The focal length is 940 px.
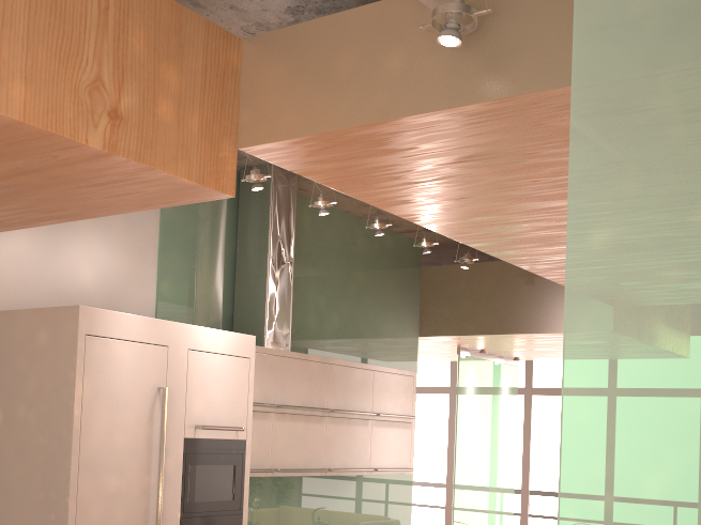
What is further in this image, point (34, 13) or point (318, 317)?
point (318, 317)

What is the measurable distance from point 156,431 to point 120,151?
1.64m

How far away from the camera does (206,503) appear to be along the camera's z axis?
4398 mm

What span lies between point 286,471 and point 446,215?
1940 mm

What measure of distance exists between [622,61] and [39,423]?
119 inches

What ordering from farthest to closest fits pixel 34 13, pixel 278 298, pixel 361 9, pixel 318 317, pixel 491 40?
pixel 318 317 > pixel 278 298 > pixel 361 9 > pixel 491 40 > pixel 34 13

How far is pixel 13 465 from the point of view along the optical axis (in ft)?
12.9

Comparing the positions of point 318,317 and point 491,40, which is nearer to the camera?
point 491,40

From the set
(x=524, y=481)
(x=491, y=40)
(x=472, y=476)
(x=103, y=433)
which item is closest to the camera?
(x=491, y=40)

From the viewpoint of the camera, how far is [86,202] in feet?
11.6

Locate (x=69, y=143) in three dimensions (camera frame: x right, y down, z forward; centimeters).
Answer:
(-84, -35, 283)

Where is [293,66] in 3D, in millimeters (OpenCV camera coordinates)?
(-199, -666, 3363)

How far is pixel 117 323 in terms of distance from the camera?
4013 mm

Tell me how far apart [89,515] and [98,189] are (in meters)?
1.39

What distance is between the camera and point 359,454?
243 inches

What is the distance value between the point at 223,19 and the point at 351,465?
3234mm

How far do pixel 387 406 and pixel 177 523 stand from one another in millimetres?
2551

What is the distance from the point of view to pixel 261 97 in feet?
11.2

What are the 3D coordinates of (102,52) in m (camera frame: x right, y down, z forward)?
(-0.75, -0.63, 2.92)

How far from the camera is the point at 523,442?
11.7m

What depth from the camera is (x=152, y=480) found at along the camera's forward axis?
411 centimetres

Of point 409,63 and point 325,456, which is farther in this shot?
point 325,456

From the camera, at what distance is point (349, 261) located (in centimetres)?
694
